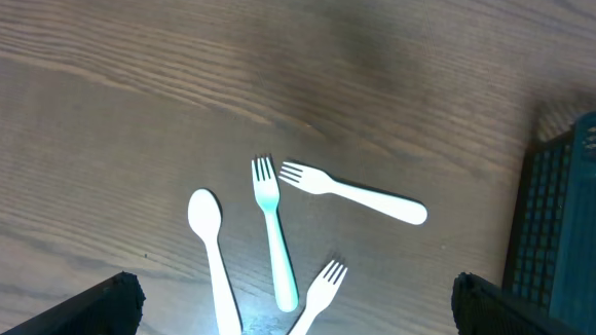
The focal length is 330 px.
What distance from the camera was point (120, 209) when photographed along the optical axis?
1.171ft

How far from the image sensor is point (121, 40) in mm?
388

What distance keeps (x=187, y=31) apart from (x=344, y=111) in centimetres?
20.6

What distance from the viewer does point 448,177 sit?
363 millimetres

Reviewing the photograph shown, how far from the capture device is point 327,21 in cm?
39.2

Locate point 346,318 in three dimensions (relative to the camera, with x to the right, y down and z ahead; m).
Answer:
(0.050, 0.155, 0.340)

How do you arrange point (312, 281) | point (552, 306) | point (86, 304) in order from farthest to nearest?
1. point (312, 281)
2. point (552, 306)
3. point (86, 304)

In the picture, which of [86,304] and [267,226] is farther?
[267,226]

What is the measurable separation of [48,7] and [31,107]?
0.408 feet

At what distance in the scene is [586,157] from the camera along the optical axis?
0.355m

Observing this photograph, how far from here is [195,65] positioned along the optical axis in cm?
38.3

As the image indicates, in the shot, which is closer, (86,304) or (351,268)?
(86,304)

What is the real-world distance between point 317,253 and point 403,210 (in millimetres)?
102

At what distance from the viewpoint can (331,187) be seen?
359mm

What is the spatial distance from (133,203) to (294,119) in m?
0.198

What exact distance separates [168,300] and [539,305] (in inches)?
13.61

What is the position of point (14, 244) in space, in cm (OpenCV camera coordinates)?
(-30.6, 8.3, 35.1)

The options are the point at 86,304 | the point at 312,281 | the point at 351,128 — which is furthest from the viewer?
the point at 351,128

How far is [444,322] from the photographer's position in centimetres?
34.0

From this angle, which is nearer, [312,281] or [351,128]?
[312,281]

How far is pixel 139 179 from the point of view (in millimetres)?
362

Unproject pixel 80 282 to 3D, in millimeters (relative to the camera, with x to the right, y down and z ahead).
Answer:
(-230, 121, 345)

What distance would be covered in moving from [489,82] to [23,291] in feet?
1.830
